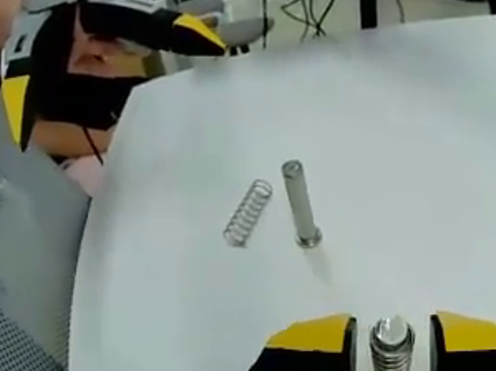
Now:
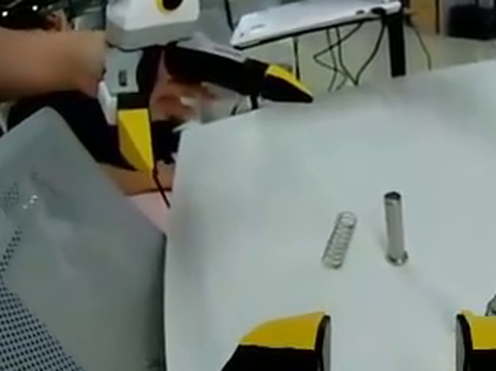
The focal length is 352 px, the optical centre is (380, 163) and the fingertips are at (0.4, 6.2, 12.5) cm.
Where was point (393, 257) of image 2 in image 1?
[304, 237]
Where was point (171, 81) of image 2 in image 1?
[91, 39]
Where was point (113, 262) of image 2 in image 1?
[34, 231]
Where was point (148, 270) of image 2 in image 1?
[67, 239]
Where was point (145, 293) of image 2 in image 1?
[58, 266]
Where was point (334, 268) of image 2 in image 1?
[238, 245]
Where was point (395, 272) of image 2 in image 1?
[304, 256]
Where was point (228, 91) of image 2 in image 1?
[140, 47]
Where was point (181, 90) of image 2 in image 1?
[101, 48]
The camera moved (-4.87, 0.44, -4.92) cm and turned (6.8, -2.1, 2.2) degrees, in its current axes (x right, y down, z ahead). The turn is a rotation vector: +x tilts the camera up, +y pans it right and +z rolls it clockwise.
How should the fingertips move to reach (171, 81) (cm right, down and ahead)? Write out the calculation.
Match in image 1: (91, 39)
Lens distortion: too large to triangulate
Depth by eye ≈ 25.5 cm
Right of the camera ≈ -17.7 cm
Down from the camera ≈ -6.9 cm
Offset = (right, down, depth) − fingertips = (-17.7, -6.9, 25.5) − (0.4, 6.2, 12.5) = (-18.1, -13.1, 13.0) cm
Between the fingers? no
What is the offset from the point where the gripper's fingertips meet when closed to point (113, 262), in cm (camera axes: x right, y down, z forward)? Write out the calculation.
Match in image 1: (34, 231)
Lens distortion: too large to triangulate
Depth by eye ≈ 21.1 cm
Right of the camera ≈ -21.2 cm
Down from the camera ≈ 7.9 cm
Offset = (right, down, depth) − fingertips = (-21.2, 7.9, 21.1) − (0.4, 6.2, 12.5) = (-21.6, 1.7, 8.6) cm
Between the fingers? no
